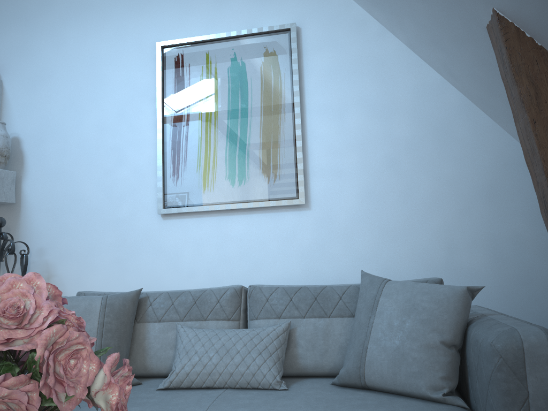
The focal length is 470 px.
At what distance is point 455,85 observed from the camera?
283 cm

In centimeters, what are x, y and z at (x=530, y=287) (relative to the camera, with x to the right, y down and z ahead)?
(142, 46, 263)

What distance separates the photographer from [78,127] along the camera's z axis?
3322mm

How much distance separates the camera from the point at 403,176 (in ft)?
9.33

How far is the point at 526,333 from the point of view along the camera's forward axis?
1.47 meters

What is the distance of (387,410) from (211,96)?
2.21 metres

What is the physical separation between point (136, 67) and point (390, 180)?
1894mm

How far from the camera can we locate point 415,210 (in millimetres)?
2806

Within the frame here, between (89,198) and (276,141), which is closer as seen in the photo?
(276,141)

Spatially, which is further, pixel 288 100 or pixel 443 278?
pixel 288 100

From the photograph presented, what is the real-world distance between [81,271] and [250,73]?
1728 mm

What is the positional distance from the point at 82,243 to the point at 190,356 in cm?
153

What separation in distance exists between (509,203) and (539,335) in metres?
1.43

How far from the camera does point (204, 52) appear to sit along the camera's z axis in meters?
3.17

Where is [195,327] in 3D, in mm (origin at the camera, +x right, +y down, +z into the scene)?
(-376, 584, 2275)

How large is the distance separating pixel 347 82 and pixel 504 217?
4.04 ft

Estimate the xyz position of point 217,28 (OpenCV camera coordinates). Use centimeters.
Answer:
(-38, -120, 321)

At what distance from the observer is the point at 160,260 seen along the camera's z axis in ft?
10.1

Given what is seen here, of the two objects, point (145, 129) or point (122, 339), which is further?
point (145, 129)

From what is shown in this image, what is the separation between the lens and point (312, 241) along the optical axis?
9.52 feet

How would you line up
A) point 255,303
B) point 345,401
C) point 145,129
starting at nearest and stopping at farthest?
point 345,401 → point 255,303 → point 145,129

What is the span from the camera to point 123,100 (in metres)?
3.28

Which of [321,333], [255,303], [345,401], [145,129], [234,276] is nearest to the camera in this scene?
[345,401]
